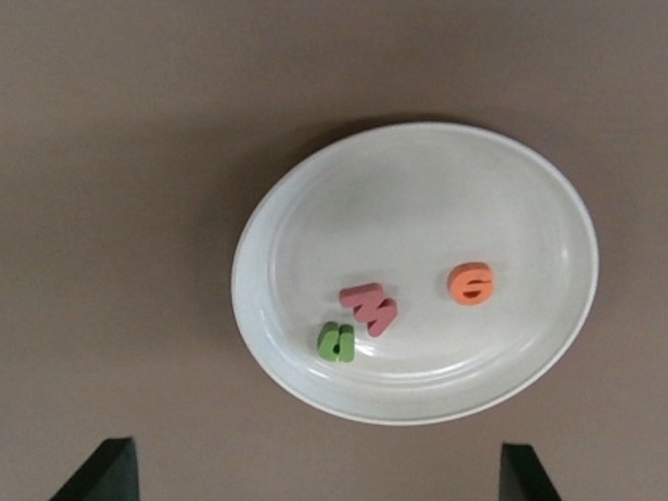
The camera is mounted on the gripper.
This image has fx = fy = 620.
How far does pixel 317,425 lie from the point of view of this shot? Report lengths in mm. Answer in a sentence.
Along the camera's viewing axis, pixel 317,425 is 426 millimetres out.

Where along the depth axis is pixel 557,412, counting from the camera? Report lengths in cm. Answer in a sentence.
Pixel 557,412 lies at roughly 41.8 centimetres from the camera.

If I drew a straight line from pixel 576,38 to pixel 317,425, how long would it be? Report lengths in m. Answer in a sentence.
As the crow flies, pixel 576,38 to pixel 317,425 is 0.291 metres.

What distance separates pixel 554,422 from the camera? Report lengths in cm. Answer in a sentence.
Pixel 554,422 has a depth from the camera of 42.3 centimetres.

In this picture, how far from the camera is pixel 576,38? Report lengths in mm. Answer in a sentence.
The distance from the camera to pixel 576,38 is 287 millimetres.

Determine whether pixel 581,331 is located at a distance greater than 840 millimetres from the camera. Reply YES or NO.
NO

